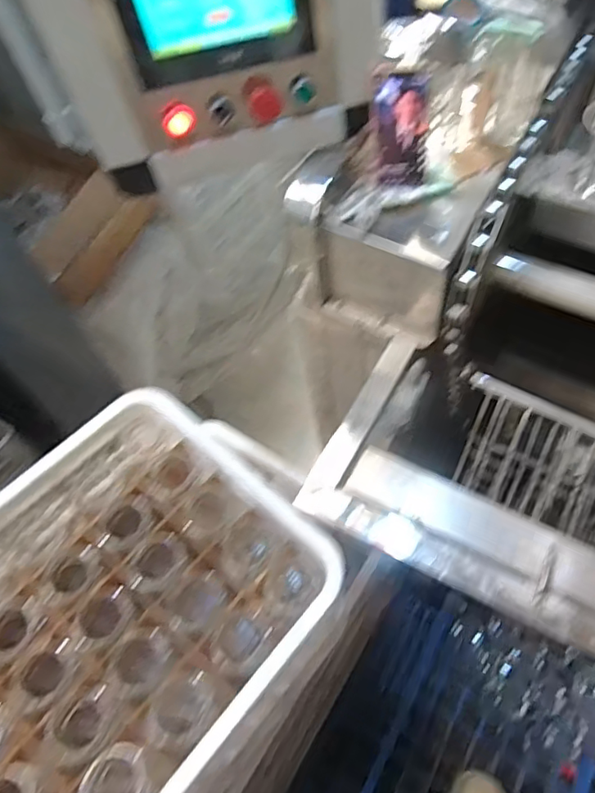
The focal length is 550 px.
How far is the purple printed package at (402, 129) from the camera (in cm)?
75.4
